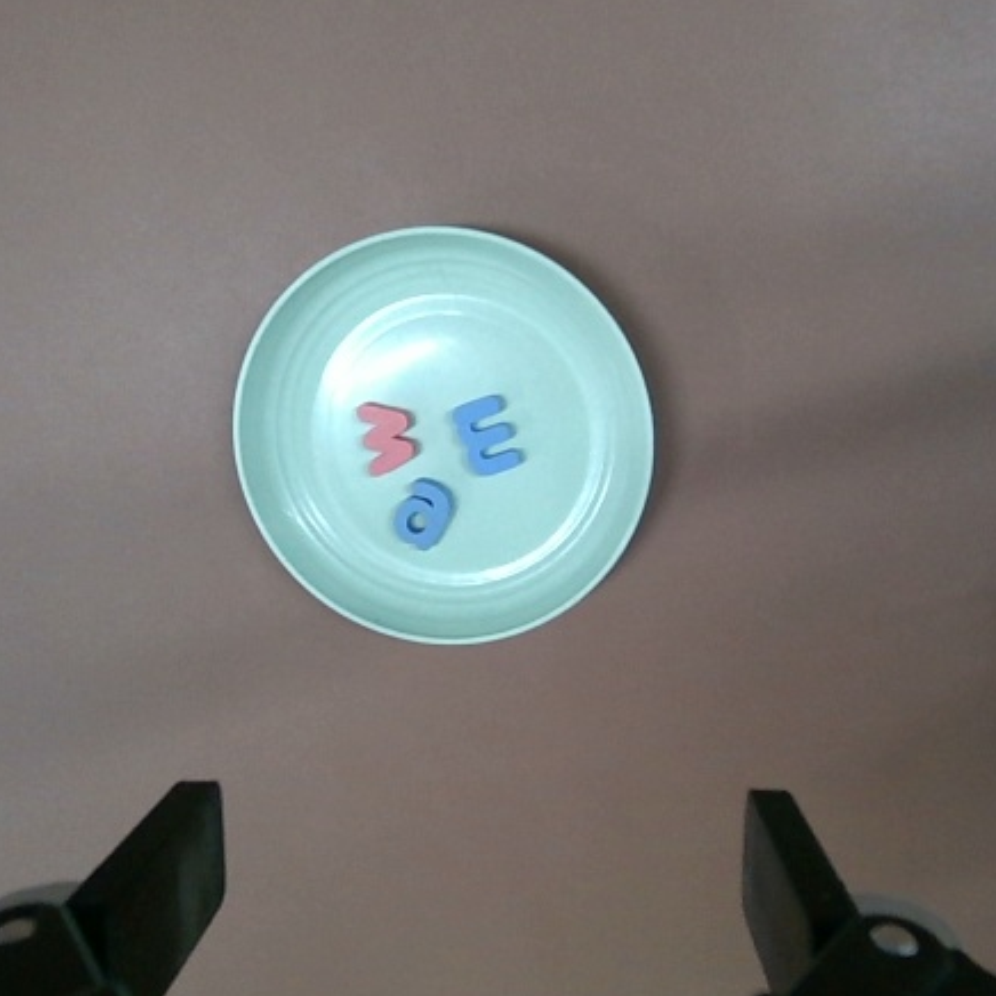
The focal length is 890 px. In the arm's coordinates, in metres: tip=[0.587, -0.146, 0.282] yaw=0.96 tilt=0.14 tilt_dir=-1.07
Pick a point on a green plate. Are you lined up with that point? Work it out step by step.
Green plate: at (446, 407)
Spot straight below the gripper: (556, 502)
Offset right in the image ≈ -0.053 m
Offset up in the image ≈ 0.047 m
Image right, in the arm's axes = (cos(yaw), sin(yaw)) = (cos(0.96), sin(0.96)) = (0.574, 0.819)
Image up, in the arm's axes = (-sin(yaw), cos(yaw)) = (-0.819, 0.574)
Move = offset right * image right + offset up * image up = -0.053 * (0.574, 0.819) + 0.047 * (-0.819, 0.574) = (-0.069, -0.016) m
Goal = tip + move = (0.587, -0.146) + (-0.069, -0.016) = (0.518, -0.162) m
Length of the move = sqrt((-0.069)^2 + (-0.016)^2) = 0.071 m
Lined up (within 0.02 m)? 0.071 >= 0.02, so no
